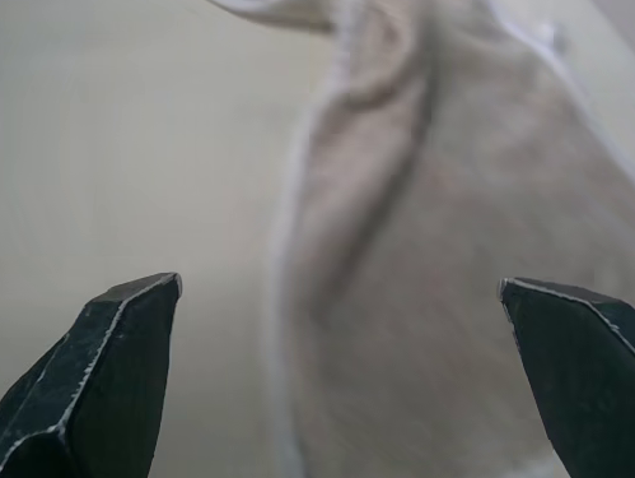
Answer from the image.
**Question:** depth from camera for the towel at (462, 274)
A rough figure will do. Reply in plain English.
**Answer:** Around 22 cm.

**Question:** Is it the case that point (554, 130) is closer to the camera than point (393, 240)? Return a boolean.
**Answer:** False

**Question:** How far off is point (554, 130) from point (393, 240)? A rough figure will do. Reply in plain English.
**Answer:** It's about 12 cm.

**Question:** Which is farther out, point (353, 17) or point (589, 213)? Reply in plain English.
**Answer:** That would be point (353, 17).

**Question:** What's the distance to point (103, 346) from the camera position? A rough figure will do. Reply in plain English.
**Answer:** 7 cm, roughly.

**Question:** Work out whether point (252, 409) or point (168, 323) is the more distant one. Reply in plain English.
**Answer:** That's point (252, 409).

**Question:** Roughly how far is the towel at (462, 274) from point (252, 409) in the actual scene? A rough figure will do. Reply in plain English.
**Answer:** About 11 cm.

